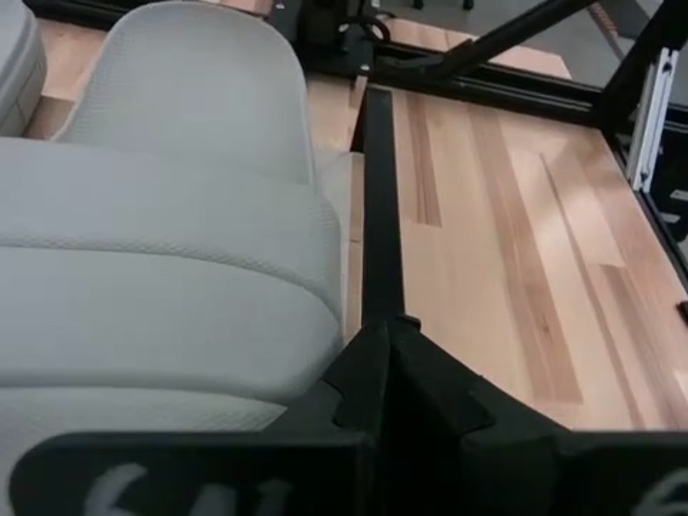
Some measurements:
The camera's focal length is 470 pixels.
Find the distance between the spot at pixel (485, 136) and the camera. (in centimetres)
55.2 cm or so.

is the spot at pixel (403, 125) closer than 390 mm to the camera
Nope

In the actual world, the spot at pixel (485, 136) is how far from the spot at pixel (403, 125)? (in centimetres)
10.1 cm

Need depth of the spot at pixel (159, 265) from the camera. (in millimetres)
I'd estimate 86 mm.

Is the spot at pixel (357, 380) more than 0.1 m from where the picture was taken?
Nope

